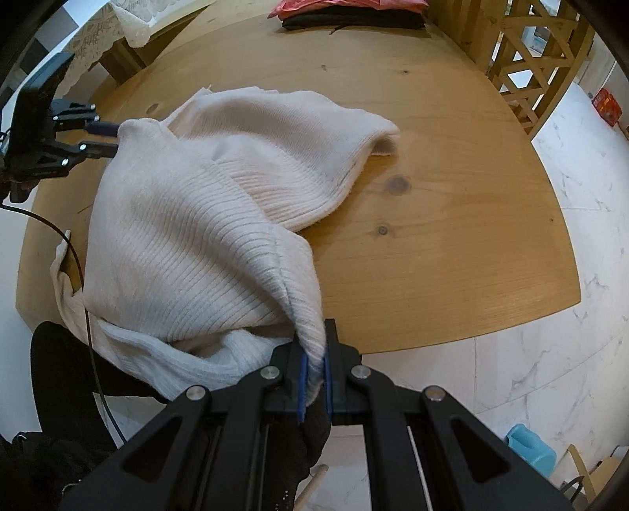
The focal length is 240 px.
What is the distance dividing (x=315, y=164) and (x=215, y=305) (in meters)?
0.122

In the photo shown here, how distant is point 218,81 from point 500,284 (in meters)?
0.389

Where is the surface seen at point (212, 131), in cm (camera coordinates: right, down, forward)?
(-10.2, -13.0, 19.9)

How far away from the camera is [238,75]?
0.776 ft

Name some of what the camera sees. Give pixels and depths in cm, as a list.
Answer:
- white ribbed sweater (189, 236): 12.0 cm
- wooden table (452, 236): 15.0 cm

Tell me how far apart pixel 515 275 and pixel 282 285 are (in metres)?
0.168

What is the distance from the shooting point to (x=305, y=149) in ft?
0.569

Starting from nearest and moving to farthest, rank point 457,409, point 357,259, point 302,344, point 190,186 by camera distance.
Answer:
point 457,409 → point 302,344 → point 190,186 → point 357,259

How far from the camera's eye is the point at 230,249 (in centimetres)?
11.4

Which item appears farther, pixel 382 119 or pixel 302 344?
pixel 382 119

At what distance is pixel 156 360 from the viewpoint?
0.112 metres

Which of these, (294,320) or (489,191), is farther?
(489,191)

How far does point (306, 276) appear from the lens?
0.114m

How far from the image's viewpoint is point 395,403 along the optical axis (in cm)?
6.2

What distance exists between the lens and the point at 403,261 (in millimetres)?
152

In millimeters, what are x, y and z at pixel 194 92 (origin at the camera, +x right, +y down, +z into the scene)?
(-171, -242, 247)

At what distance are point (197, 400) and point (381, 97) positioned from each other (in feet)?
0.861

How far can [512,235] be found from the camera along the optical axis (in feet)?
0.461
